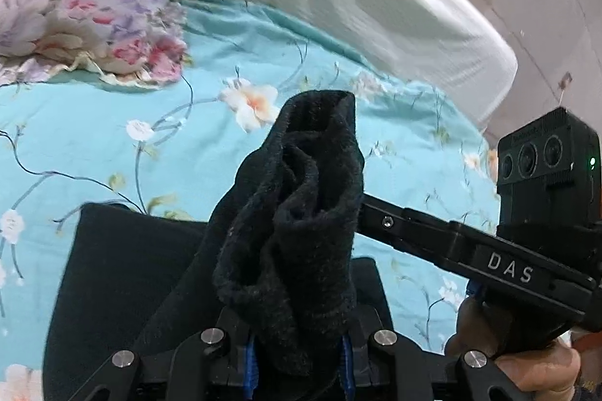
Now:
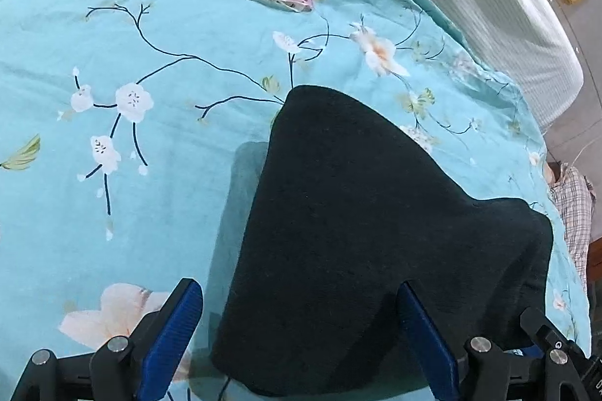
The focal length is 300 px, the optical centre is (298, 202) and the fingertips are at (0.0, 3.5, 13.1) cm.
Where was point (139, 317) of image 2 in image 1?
[28, 386]
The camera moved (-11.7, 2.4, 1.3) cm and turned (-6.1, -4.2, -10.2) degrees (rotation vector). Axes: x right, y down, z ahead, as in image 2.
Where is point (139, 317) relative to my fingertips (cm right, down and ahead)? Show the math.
In image 1: (28, 386)
Lens distortion: too large to triangulate
Depth ≈ 11.8 cm
Right of the camera ≈ -7.4 cm
Down from the camera ≈ 5.3 cm
From the fingertips = (right, down, depth) - fingertips = (-7.4, 5.3, 11.8) - (0.0, 3.5, 13.1) = (-7.4, 1.8, -1.3) cm
Between the fingers? no
